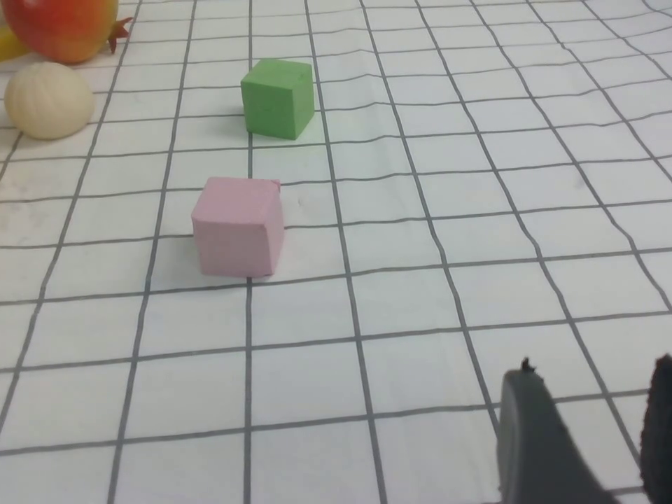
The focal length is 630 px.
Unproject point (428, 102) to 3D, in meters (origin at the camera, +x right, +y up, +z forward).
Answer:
(0.061, 0.099, 0.421)

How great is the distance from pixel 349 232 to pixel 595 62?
0.791 feet

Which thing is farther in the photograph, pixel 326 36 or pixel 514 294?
pixel 326 36

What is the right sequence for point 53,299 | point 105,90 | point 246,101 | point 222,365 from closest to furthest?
point 222,365, point 53,299, point 246,101, point 105,90

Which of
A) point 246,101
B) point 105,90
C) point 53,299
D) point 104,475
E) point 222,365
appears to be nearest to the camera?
point 104,475

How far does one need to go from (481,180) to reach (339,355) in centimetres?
14.4

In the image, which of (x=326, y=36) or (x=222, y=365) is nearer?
(x=222, y=365)

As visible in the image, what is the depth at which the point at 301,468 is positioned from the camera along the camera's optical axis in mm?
236

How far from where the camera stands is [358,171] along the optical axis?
370 mm

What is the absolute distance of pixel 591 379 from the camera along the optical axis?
0.256 metres

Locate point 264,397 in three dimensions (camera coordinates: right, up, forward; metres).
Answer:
(-0.029, -0.060, 0.259)

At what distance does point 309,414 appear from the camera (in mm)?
252

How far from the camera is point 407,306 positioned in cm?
29.1

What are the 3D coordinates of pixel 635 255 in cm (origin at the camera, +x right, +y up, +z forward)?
(14.4, -0.2, 30.5)

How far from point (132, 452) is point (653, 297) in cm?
23.2

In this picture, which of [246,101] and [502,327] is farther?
[246,101]

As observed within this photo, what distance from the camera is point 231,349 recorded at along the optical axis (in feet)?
0.913

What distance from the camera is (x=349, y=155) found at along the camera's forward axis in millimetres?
383

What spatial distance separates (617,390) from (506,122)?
0.200 meters

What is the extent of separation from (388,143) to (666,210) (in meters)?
0.158

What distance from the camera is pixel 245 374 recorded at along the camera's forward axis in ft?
0.880

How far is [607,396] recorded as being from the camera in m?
0.250

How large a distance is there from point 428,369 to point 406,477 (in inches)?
1.94
